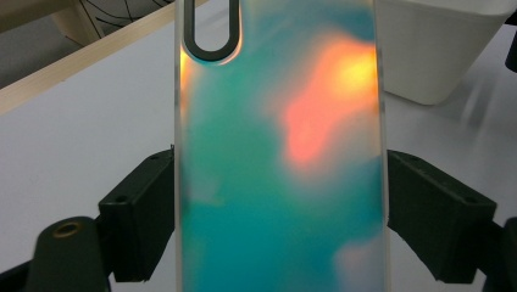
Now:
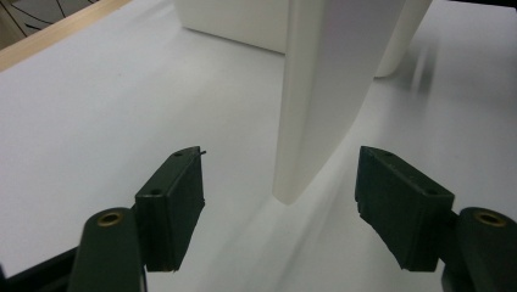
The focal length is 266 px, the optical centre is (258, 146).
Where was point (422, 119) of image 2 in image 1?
[468, 153]
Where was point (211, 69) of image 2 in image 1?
hidden
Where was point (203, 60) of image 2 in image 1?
hidden
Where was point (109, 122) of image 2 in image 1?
[168, 123]
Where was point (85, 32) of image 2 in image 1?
[153, 37]
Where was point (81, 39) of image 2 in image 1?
[149, 44]
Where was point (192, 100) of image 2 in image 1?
hidden
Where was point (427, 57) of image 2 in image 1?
[482, 87]
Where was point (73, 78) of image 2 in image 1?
[141, 80]
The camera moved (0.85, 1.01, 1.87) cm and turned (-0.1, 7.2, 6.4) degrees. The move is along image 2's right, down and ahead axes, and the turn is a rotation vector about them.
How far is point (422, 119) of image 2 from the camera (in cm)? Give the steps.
Same point in image 1: (468, 153)
Lens distortion: small
Corrected for the turn = (468, 153) rotated by (0.1, -7.2, -6.4) degrees = (418, 132)
Parallax in y = 132 - 119 = 13 px
Pixels from centre = 132 - 146 = -14 px
Depth = (focal length × move down - pixels from centre × move ahead) / parallax = (266 × 1.01 - (-14) × 1.87) / 13 = (268.66 - (-26.18)) / 13 = 294.84 / 13 = 22.7 cm
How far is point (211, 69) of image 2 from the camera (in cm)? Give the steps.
Same point in image 1: hidden, so can't triangulate
Estimated depth ≈ 28.6 cm
